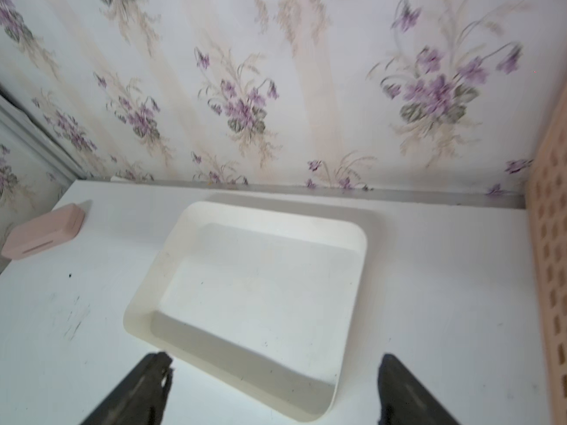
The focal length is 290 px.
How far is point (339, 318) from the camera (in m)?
0.31
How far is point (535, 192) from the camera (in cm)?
29.4
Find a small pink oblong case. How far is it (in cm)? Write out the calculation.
Position in the image: (48, 230)
Endpoints: (2, 250), (84, 215)
Apparent span = √((84 − 2)² + (250 − 215)²) = 89 px
Actual span ≈ 17.1 cm
Depth = focal length × actual span / apparent span = 290 × 17.1 / 89 = 55.7 cm
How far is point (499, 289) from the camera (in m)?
0.27
